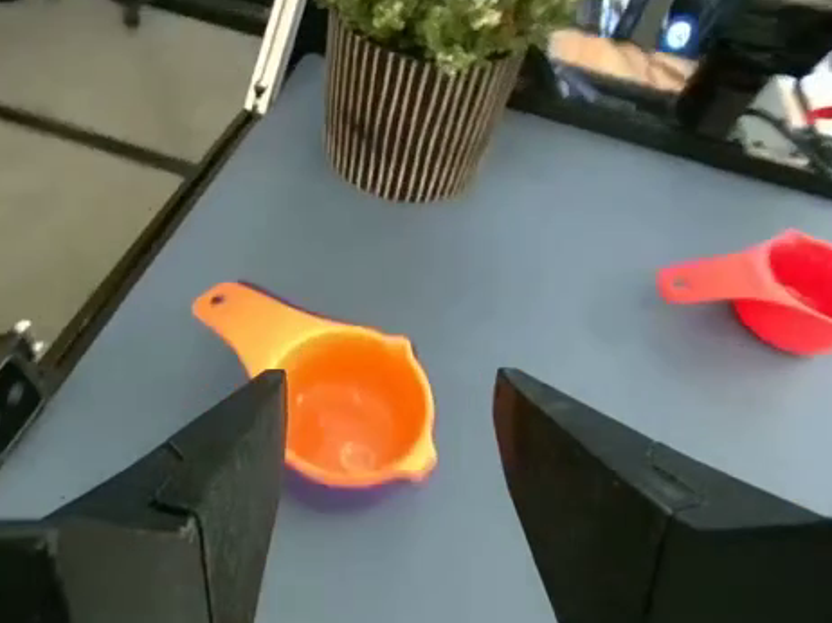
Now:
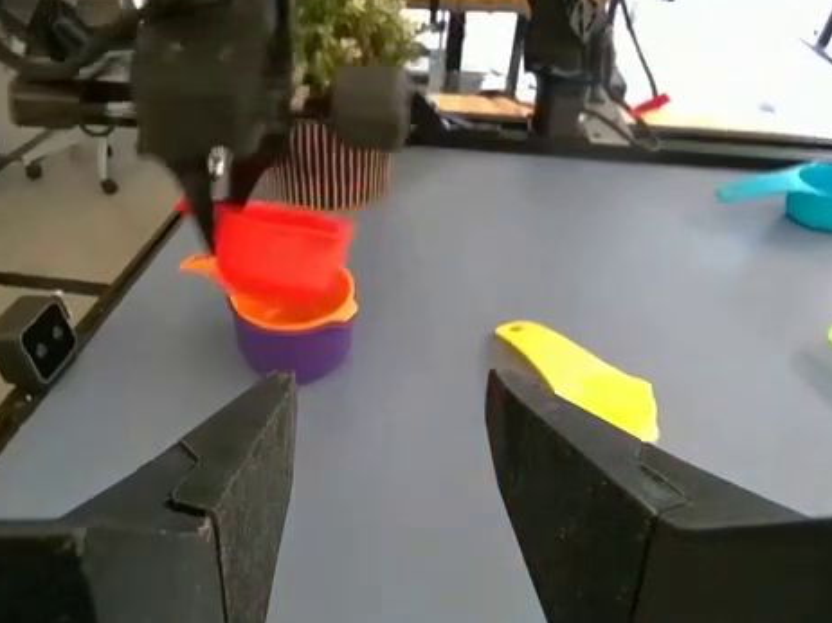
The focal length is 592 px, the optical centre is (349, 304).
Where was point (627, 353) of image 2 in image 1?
hidden
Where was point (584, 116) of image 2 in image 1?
[749, 116]
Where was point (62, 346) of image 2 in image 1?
[20, 411]
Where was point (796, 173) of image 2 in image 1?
out of view
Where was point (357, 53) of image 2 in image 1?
[493, 16]
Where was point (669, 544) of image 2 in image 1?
on the gripper
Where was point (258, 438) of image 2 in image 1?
on the gripper
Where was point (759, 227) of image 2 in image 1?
out of view
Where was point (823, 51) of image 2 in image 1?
out of view
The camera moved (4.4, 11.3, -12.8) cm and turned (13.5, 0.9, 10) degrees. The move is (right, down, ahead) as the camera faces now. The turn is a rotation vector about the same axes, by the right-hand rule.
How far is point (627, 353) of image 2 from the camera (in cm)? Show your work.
Match in image 1: hidden, so can't triangulate
Estimated depth ≈ 40.2 cm
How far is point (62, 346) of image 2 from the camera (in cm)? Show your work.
Match in image 1: (20, 411)
Lens distortion: small
With the camera's turn undone = (20, 411) rotated by (-13.5, -0.9, -10) degrees = (17, 630)
Disparity in y = 630 - 346 = 284 px
Pixels from centre = 630 - 304 = 326 px
Depth = (focal length * move down - pixels from centre * move ahead) / disparity = (592 * 11.3 - 326 * (-12.8)) / 284 = (6689.6 - (-4172.8)) / 284 = 10862.4 / 284 = 38.2 cm
